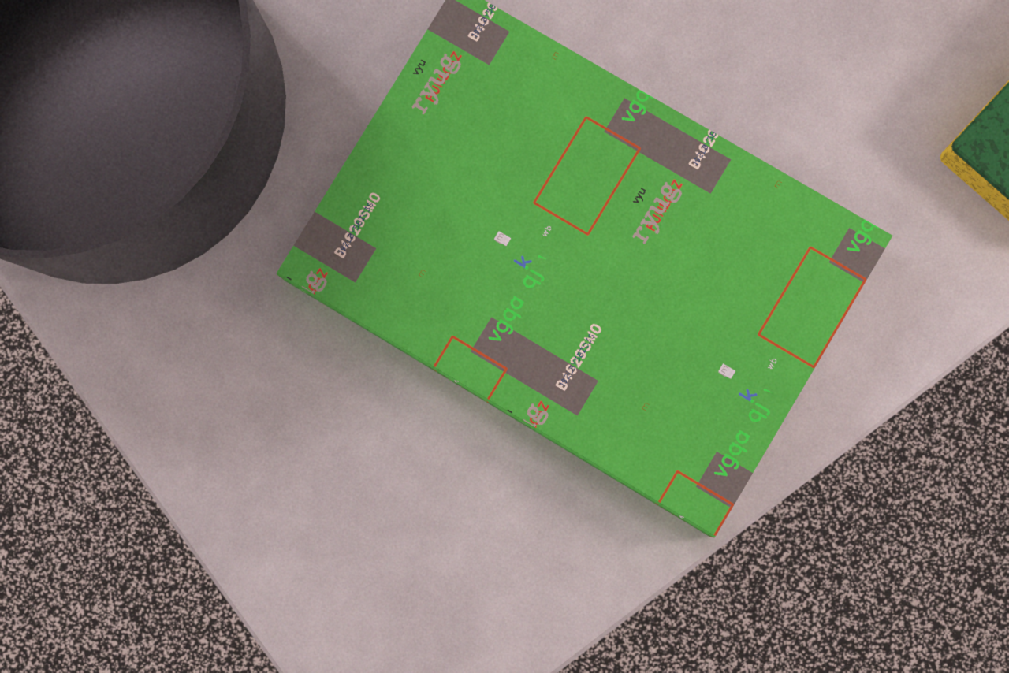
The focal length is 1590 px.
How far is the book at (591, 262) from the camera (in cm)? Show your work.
Physical size ≈ 22.2 cm
Opposite edges: (365, 129), (803, 387)
Size in the image = √((803 - 365)² + (387 - 129)²) = 508 px
Depth = focal length × physical size / size in the image = 1590 × 22.2 / 508 = 69.5 cm
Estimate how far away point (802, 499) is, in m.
1.434
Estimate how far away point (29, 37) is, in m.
0.734
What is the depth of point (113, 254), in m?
0.652
